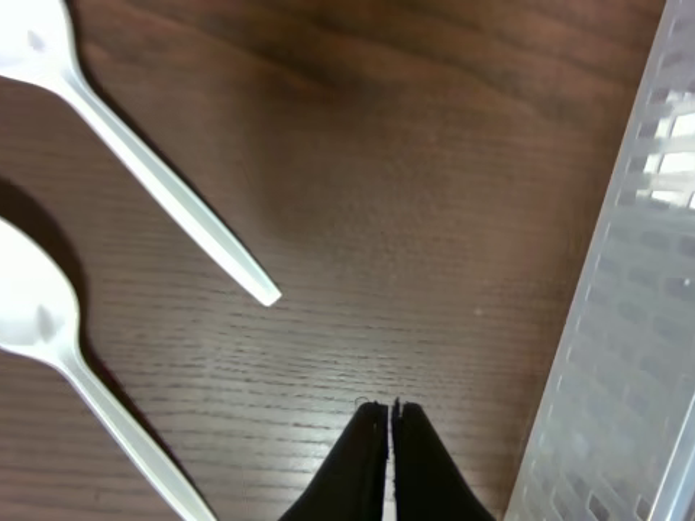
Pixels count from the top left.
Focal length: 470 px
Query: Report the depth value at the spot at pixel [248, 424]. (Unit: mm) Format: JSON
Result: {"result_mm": 197}
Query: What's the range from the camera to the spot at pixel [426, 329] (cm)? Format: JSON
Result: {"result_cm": 19.7}
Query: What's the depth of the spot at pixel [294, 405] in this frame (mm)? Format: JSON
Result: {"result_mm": 198}
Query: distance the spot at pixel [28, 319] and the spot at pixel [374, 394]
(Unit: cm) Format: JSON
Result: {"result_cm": 13.3}
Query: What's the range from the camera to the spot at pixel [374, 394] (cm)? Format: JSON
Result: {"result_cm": 20.1}
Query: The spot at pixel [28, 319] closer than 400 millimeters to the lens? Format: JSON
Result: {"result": true}
